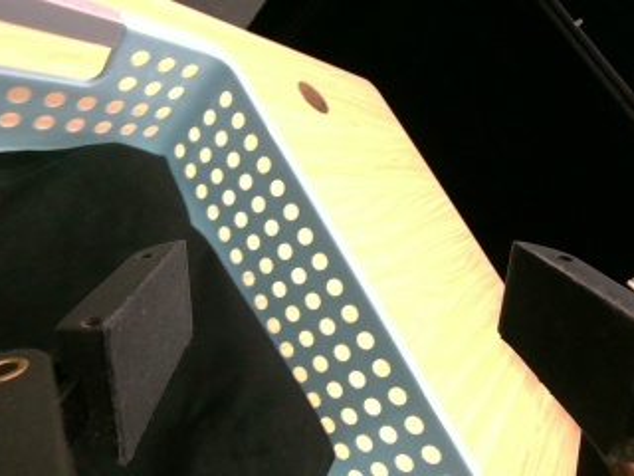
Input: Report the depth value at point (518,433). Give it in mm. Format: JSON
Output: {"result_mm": 430}
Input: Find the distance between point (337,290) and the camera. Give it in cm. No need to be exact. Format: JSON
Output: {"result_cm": 22}
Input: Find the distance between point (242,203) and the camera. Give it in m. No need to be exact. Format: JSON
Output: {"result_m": 0.24}
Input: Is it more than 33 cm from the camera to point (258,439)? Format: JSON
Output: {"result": false}
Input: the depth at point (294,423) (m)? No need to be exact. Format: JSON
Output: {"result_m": 0.20}
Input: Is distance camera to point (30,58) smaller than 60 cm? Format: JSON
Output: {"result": true}
